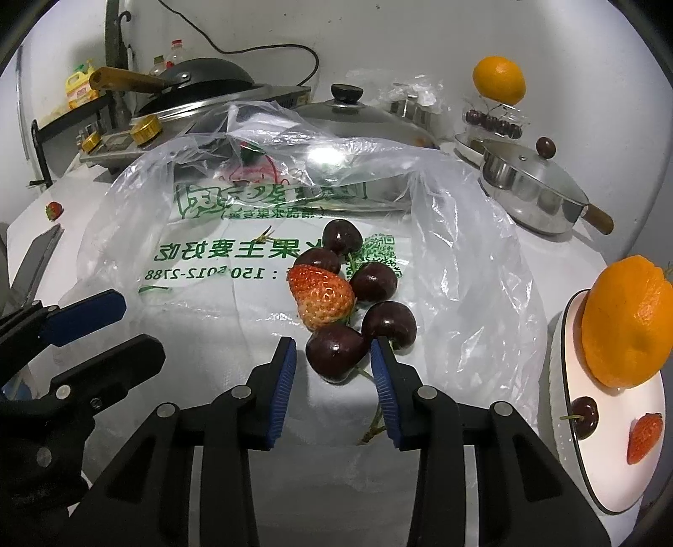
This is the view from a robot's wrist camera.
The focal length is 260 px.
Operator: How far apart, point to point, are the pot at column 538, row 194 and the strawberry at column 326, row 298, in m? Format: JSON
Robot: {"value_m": 0.259}
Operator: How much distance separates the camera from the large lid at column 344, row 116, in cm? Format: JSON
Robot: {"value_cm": 27.2}
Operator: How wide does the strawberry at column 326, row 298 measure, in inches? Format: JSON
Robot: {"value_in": 1.1}
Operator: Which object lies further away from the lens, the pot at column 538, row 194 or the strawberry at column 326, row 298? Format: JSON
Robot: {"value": "pot"}
